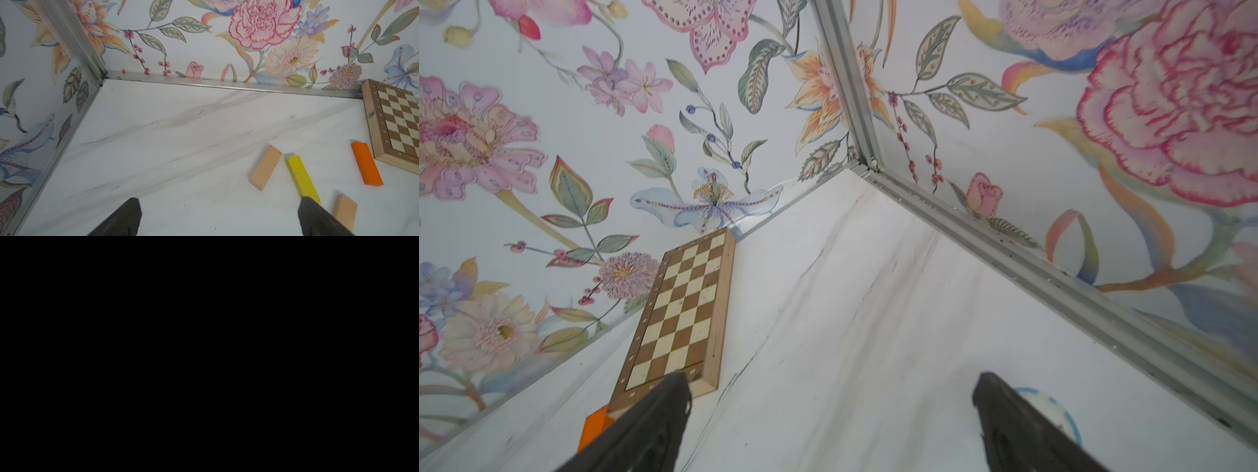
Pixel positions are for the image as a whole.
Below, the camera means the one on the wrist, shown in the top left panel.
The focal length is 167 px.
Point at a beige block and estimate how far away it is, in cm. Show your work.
Pixel: (266, 171)
Edge pixels: (255, 186), (276, 149)
Size in pixels = √((276 − 255)² + (186 − 149)²) = 43 px
True size ≈ 8.9 cm
Distance = focal length × true size ÷ size in pixels = 167 × 8.9 ÷ 43 = 34.6 cm
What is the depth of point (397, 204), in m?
0.331
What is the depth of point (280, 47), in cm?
43.1
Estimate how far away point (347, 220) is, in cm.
29.4
